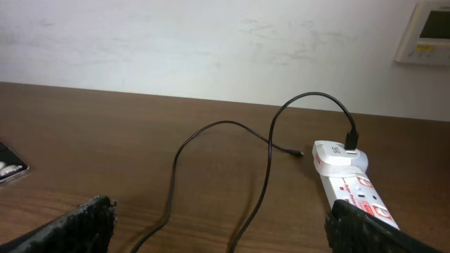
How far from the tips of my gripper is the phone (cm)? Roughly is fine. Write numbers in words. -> Forty-one centimetres
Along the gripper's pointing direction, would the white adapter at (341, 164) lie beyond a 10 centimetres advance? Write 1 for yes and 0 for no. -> 1
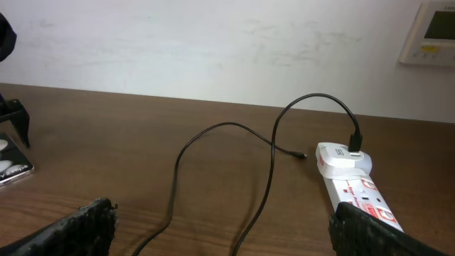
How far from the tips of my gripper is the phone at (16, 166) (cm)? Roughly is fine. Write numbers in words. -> Forty-two centimetres
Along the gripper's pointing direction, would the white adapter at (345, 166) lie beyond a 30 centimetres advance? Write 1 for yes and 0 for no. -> 0
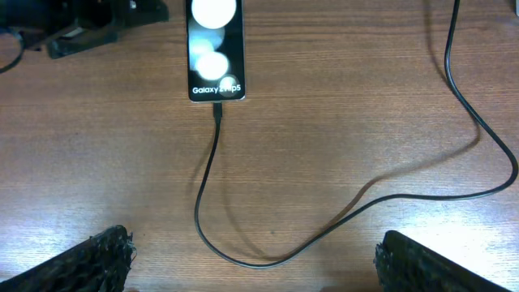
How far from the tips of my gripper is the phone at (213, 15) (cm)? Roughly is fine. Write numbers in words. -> Thirty-one centimetres
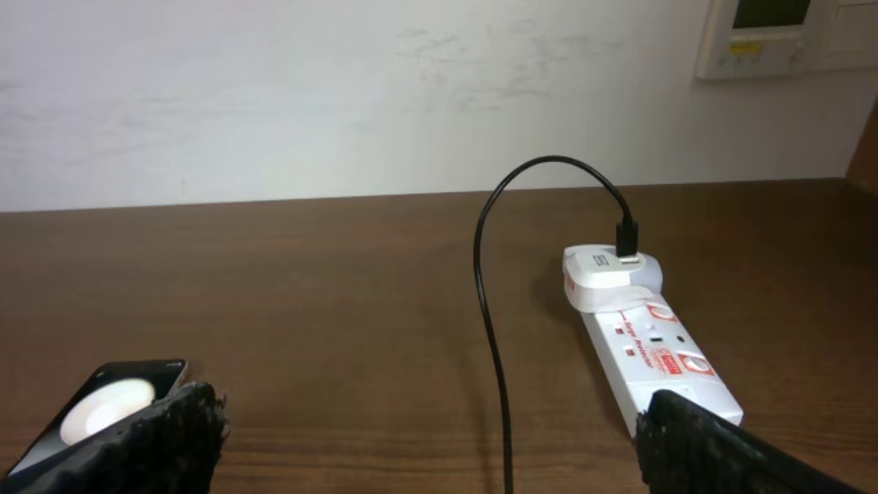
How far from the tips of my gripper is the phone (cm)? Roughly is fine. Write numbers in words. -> Thirty-three centimetres
